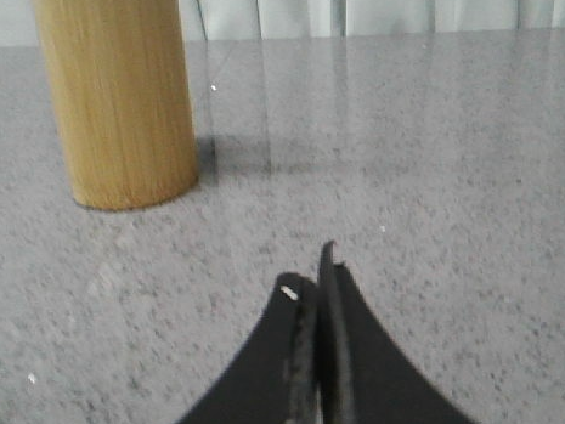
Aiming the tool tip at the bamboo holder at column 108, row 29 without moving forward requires 109 mm left and 19 mm up.
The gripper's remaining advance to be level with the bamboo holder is 226 mm.
